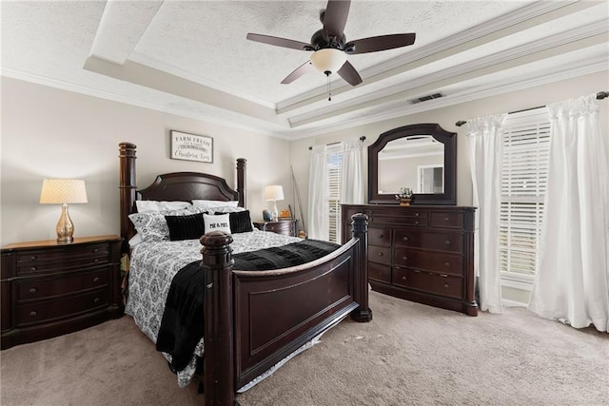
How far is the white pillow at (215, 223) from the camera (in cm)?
310.5
